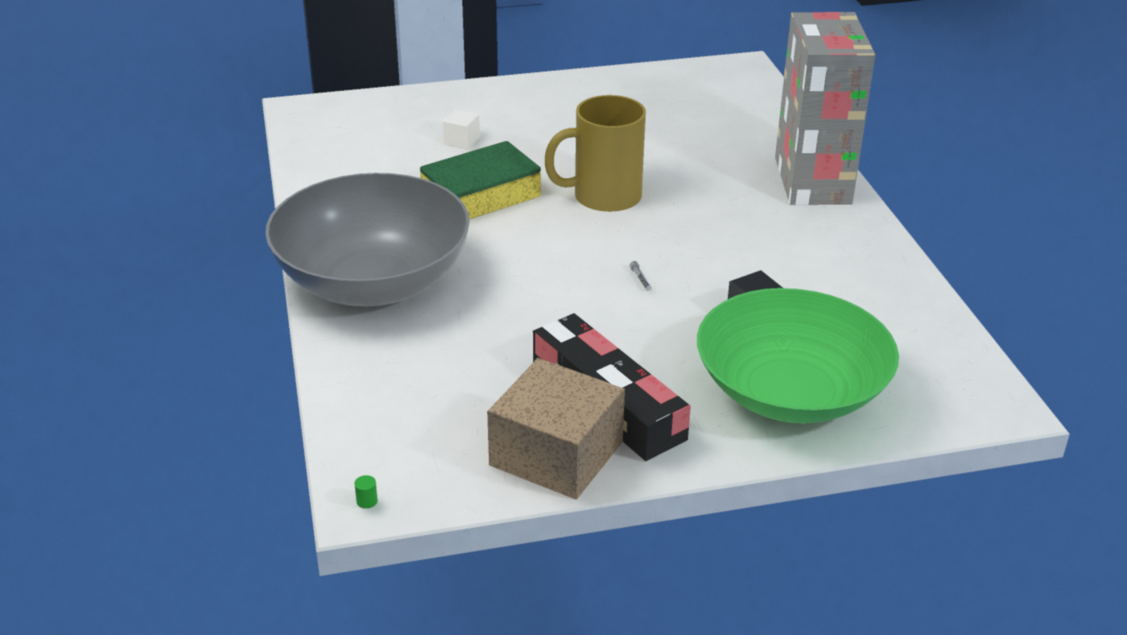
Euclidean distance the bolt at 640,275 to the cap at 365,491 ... 0.4 m
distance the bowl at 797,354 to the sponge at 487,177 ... 0.4 m
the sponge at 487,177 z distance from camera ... 1.4 m
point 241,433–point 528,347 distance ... 1.1 m
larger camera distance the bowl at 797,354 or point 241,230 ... point 241,230
